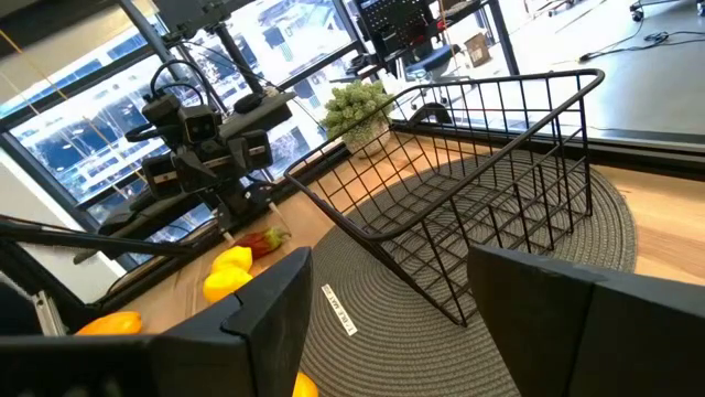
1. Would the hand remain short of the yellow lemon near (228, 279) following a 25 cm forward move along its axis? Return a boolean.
true
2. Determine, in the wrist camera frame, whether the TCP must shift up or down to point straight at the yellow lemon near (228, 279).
down
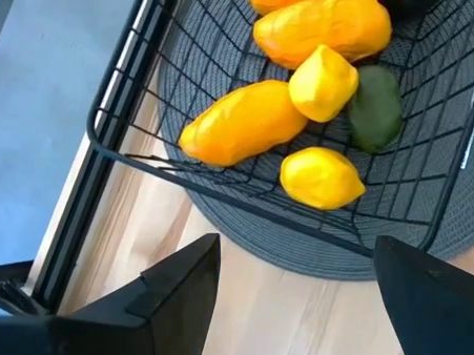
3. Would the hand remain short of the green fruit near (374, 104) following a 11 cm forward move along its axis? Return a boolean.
true
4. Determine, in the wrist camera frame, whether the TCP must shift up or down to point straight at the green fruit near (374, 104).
up
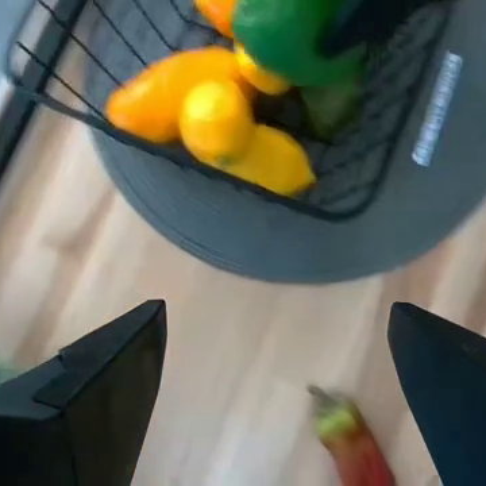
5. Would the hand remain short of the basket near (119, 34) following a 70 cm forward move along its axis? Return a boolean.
false
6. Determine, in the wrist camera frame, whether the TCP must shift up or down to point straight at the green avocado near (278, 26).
up
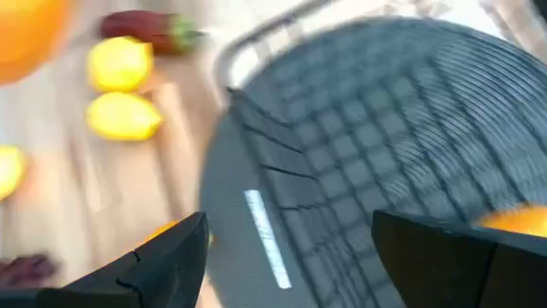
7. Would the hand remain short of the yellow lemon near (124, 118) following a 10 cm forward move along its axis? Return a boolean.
true
